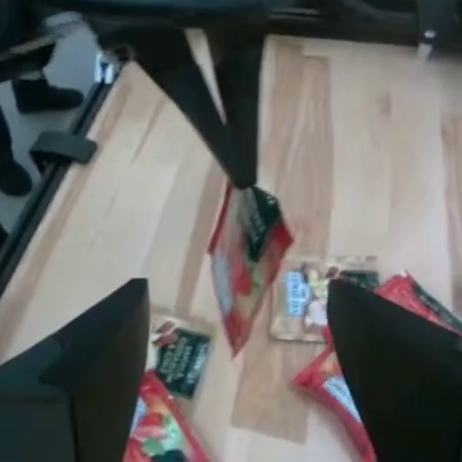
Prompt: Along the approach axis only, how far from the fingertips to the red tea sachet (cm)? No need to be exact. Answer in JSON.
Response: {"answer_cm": 6}

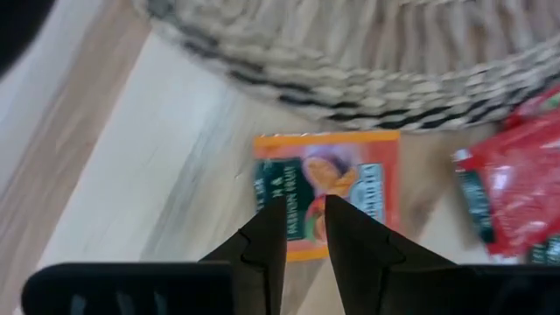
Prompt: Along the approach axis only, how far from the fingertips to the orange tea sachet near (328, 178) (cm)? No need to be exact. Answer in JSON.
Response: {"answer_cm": 4}

